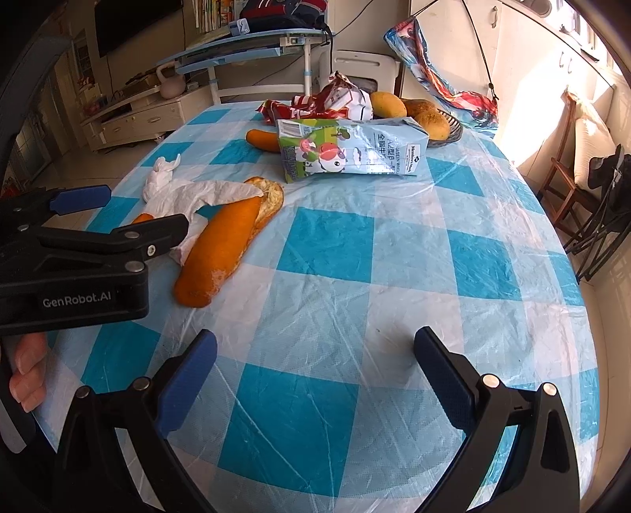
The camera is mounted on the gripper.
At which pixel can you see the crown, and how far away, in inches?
I can't tell, because I don't see any crown.
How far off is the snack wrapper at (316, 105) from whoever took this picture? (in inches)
Approximately 9.4in.
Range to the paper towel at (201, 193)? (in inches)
About 6.1in from the camera.
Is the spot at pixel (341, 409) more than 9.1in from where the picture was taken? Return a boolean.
False
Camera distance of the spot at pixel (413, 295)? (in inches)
5.0in, roughly.
